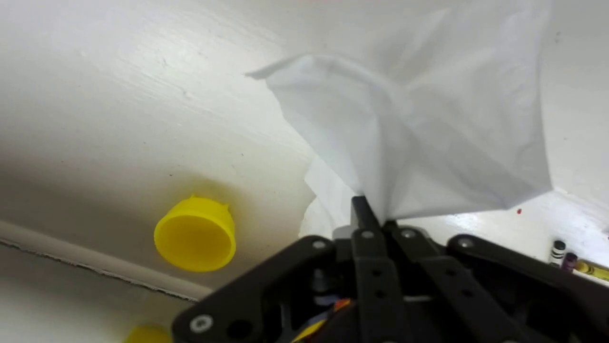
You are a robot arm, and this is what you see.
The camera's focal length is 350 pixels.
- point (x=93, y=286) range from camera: 30.8 centimetres
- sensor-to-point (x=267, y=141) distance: 24.6 centimetres
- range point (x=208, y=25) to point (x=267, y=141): 8.2 centimetres
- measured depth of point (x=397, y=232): 13.2 centimetres
